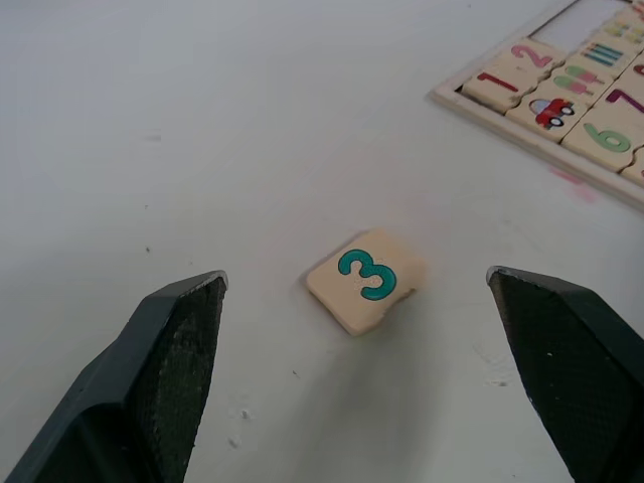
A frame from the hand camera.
sensor-to-tile at (364, 279) distance	12.9 cm
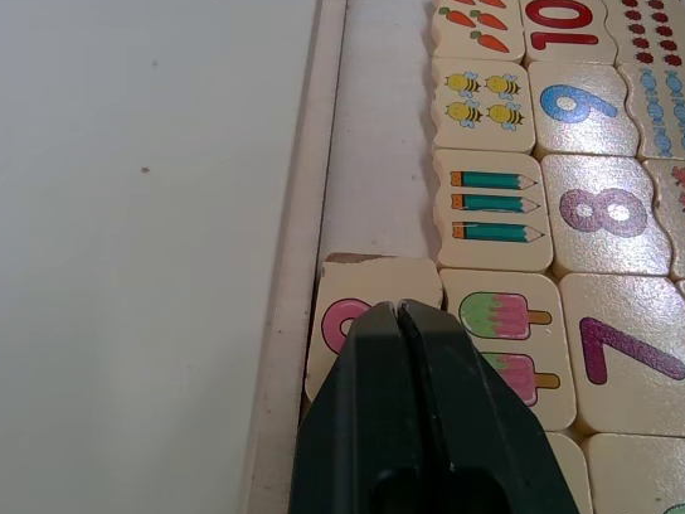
sensor-to-number tile at (343, 289) distance	11.0 cm
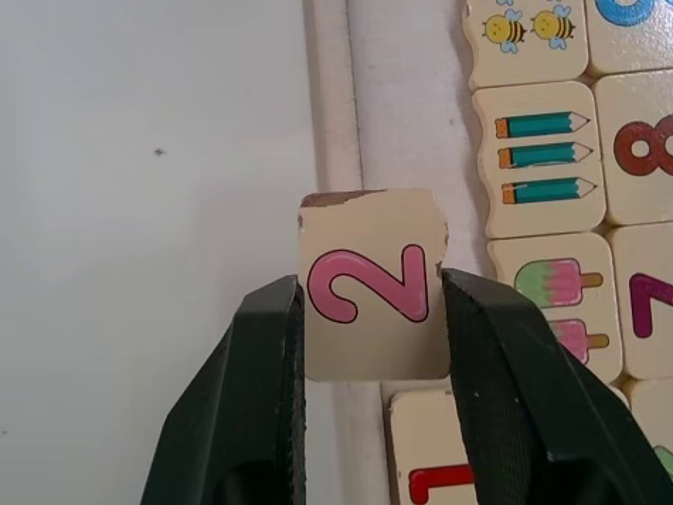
sensor-to-pixel (660, 134) distance	12.8 cm
